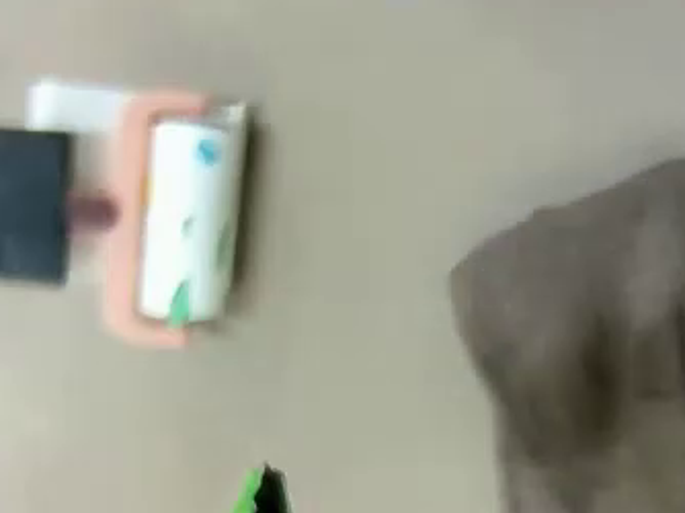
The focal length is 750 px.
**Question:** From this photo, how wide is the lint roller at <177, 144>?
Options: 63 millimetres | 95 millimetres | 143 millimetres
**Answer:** 63 millimetres

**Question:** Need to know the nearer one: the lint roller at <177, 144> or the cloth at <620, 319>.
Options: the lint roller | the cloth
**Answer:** the cloth

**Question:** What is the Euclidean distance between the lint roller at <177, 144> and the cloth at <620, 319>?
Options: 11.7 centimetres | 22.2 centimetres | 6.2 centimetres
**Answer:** 22.2 centimetres

